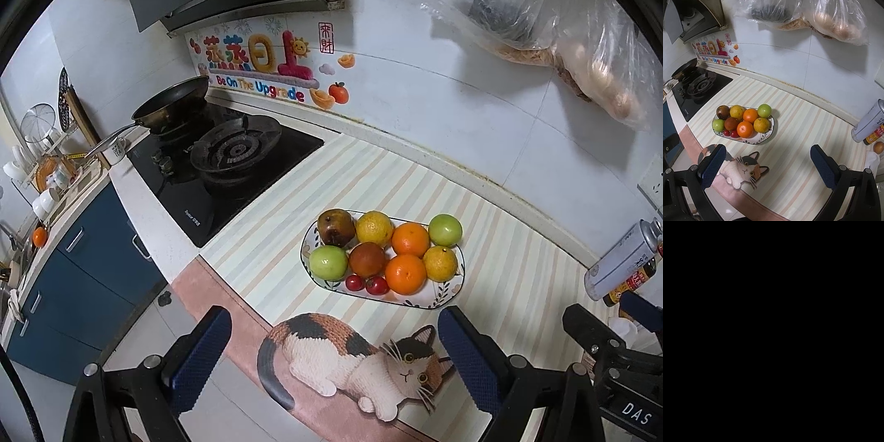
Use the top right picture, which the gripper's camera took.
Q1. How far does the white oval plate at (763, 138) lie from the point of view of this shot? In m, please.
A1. 0.371m

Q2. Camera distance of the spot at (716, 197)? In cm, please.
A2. 73.9cm

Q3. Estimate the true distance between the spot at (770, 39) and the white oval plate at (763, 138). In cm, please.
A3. 40.3cm

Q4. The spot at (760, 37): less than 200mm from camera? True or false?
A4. false

